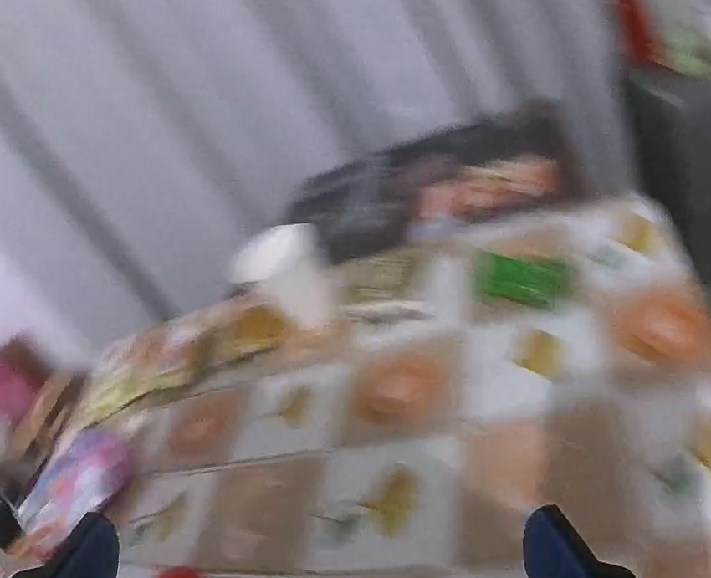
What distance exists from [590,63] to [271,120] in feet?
2.27

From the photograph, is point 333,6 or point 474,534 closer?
point 474,534

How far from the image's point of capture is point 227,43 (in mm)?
991

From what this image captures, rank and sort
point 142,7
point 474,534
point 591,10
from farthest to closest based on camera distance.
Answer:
point 142,7 → point 591,10 → point 474,534

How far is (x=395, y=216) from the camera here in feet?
2.44

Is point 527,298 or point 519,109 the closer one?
point 527,298

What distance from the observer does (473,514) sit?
10.47 inches

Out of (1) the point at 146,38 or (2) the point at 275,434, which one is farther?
(1) the point at 146,38

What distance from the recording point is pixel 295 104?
3.471ft

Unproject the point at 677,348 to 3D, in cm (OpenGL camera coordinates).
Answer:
(20.9, -2.9, -28.7)

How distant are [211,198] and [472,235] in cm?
84.6

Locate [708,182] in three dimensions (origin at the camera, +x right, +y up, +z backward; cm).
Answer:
(63.0, 21.7, -75.4)

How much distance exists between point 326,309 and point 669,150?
2.379 feet

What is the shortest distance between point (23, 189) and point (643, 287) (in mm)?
1383

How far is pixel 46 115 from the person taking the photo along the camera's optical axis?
111.0 cm

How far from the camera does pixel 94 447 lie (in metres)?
0.48

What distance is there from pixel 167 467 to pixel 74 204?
1.13 meters

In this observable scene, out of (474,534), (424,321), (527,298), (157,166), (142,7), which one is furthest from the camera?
(157,166)

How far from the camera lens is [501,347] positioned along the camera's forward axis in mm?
363

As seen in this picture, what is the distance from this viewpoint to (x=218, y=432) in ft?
1.45

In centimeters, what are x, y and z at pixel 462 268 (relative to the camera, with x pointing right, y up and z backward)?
(9.6, 2.0, -45.6)

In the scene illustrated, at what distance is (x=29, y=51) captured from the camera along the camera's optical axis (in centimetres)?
99.4

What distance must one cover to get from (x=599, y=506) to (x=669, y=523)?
41 mm
